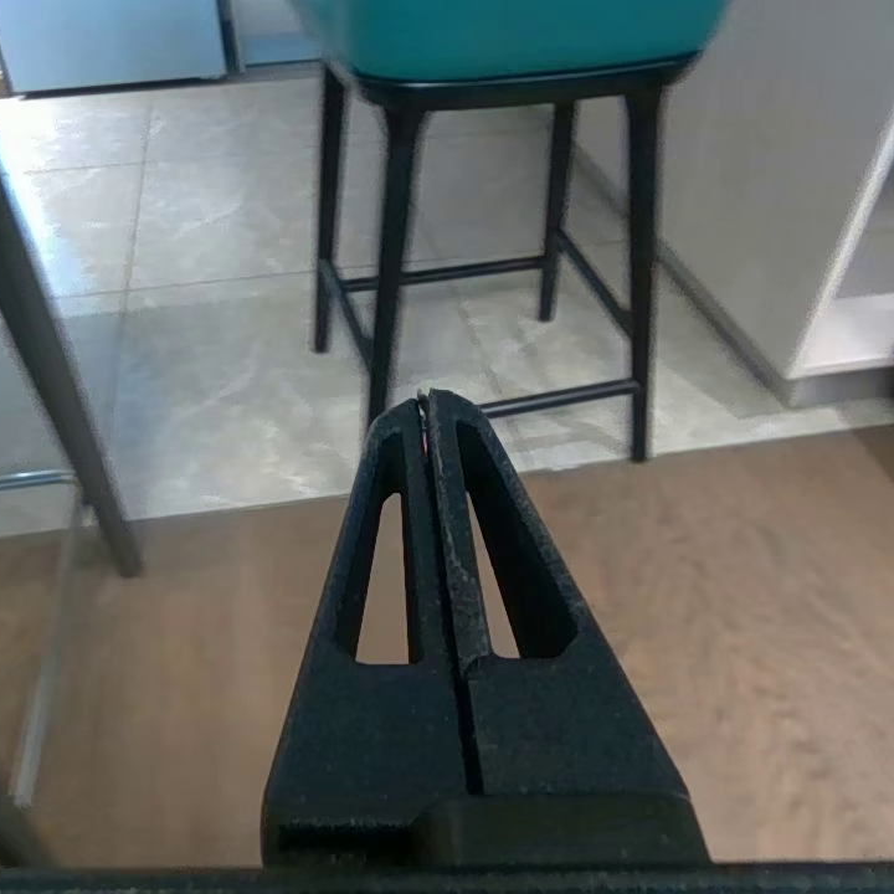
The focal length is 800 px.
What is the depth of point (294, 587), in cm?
102.7
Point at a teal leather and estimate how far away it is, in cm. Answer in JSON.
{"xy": [394, 39], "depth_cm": 71.8}
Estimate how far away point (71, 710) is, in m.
0.912
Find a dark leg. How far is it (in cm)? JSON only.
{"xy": [560, 163], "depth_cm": 120.3}
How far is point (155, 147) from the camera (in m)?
2.033
